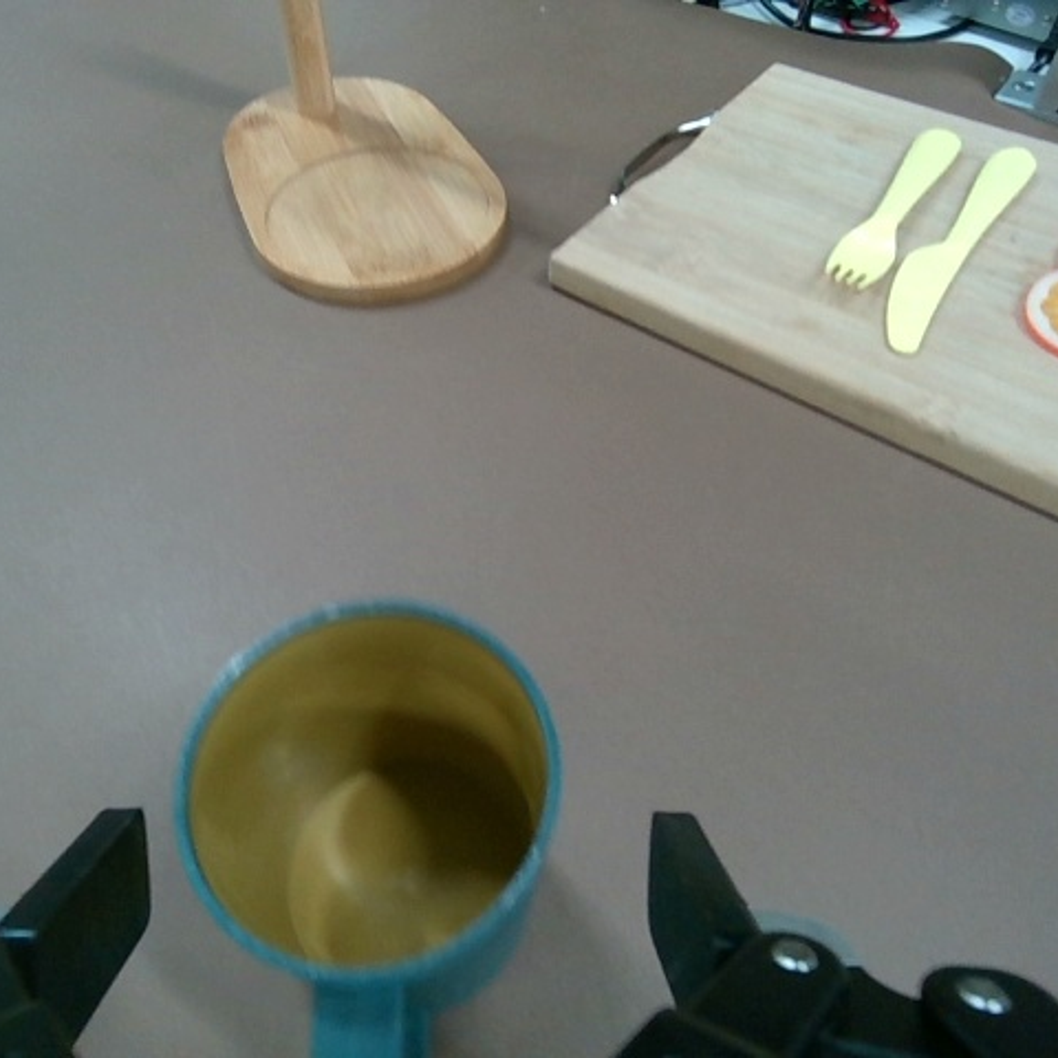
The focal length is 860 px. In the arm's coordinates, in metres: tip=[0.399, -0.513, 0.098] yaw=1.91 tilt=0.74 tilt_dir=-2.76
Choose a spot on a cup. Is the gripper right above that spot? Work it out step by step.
Cup: pixel (366, 774)
Spot straight below the gripper: (432, 963)
Offset right in the picture: about -0.019 m
Offset up in the picture: about 0.051 m
Picture right, in the arm's axes = (cos(yaw), sin(yaw)) = (cos(1.91), sin(1.91)) = (-0.333, 0.943)
Picture up, in the arm's axes = (-sin(yaw), cos(yaw)) = (-0.943, -0.333)
Move = offset right * picture right + offset up * picture up = -0.019 * (-0.333, 0.943) + 0.051 * (-0.943, -0.333) = (-0.042, -0.035) m
Target = tip + move = (0.399, -0.513) + (-0.042, -0.035) = (0.357, -0.548) m
Distance to move = sqrt((-0.042)^2 + (-0.035)^2) = 0.055 m
Lined up (within 0.02 m)? 0.055 >= 0.02, so no
